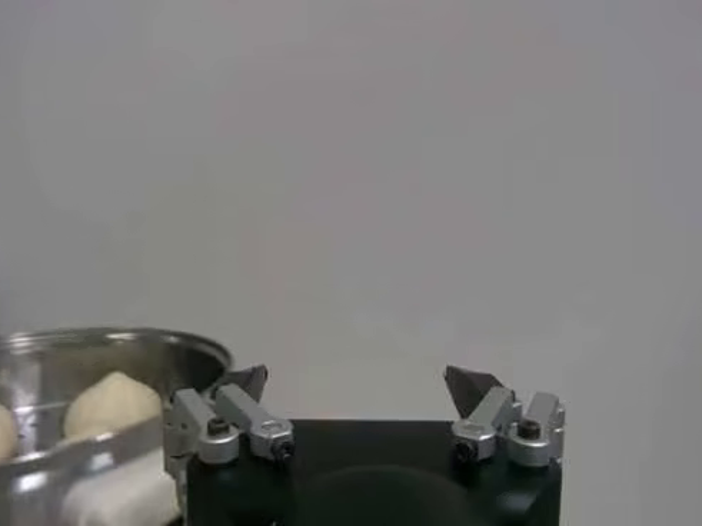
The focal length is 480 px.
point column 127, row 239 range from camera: 0.697 metres
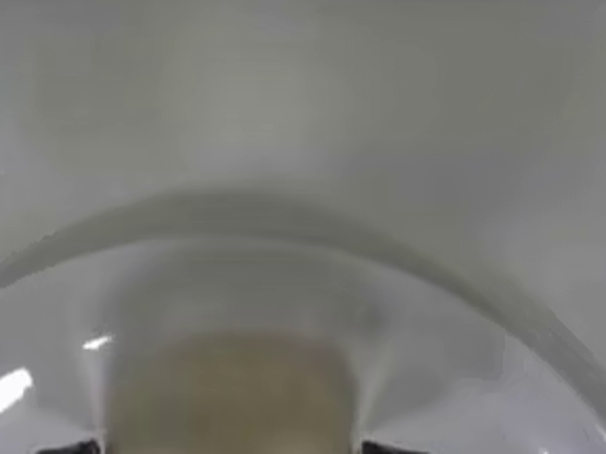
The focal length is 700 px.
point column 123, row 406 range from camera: 0.232 metres
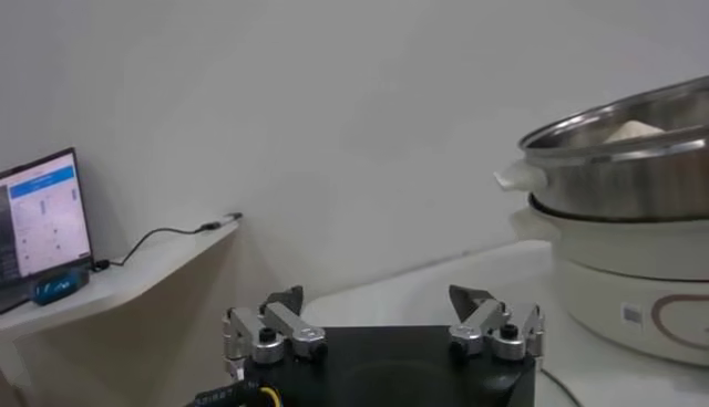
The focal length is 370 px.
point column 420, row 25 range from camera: 0.653 metres
